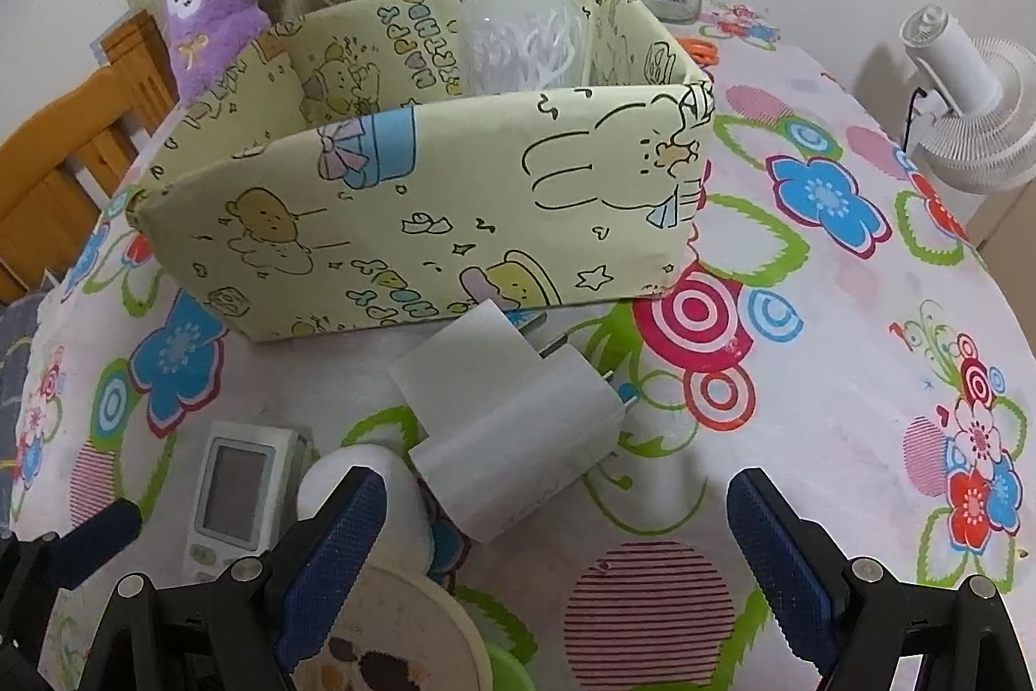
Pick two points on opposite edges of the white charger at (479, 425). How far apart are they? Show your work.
Physical size ≈ 5.5 cm
Endpoints: (417, 470), (579, 354)
Size in pixels = √((579 - 417)² + (470 - 354)²) = 199 px
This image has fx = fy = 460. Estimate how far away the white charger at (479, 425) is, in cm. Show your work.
Depth = focal length × physical size / size in pixels = 460 × 5.5 / 199 = 12.7 cm
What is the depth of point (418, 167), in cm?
11.3
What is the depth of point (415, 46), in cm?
20.3
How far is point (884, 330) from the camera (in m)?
0.18
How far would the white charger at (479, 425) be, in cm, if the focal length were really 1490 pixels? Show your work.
Depth = focal length × physical size / size in pixels = 1490 × 5.5 / 199 = 41.2 cm
